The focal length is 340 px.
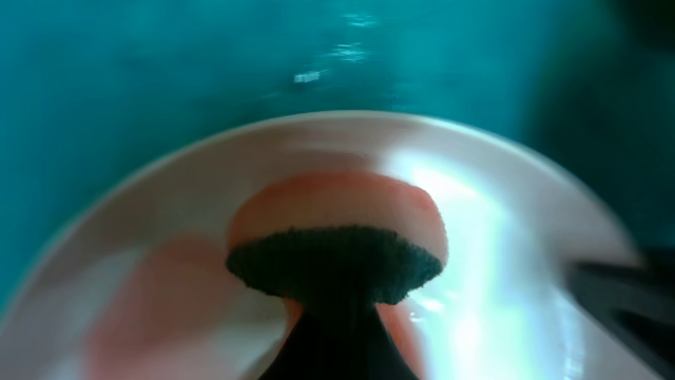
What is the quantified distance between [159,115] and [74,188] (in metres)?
0.031

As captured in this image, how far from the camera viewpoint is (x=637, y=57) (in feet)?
0.334

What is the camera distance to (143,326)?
0.097 metres

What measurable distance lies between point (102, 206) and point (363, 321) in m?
0.074

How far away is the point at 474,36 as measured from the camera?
0.314ft

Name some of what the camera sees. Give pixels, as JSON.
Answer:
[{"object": "sponge", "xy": [335, 234]}]

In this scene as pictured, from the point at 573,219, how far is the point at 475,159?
3.6 cm

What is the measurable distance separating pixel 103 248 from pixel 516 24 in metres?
0.130

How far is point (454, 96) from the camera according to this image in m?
0.098

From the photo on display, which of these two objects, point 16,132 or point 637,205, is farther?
point 637,205

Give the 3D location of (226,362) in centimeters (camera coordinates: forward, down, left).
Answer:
(10.4, 5.2, 3.4)

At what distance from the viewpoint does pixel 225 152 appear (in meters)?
0.091

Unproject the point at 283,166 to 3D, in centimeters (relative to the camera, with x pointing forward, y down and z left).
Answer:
(9.2, -0.7, 1.5)

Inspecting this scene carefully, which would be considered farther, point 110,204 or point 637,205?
point 637,205

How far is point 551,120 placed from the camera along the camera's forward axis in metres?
0.103

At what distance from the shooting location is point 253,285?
94mm

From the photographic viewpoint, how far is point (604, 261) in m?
0.100
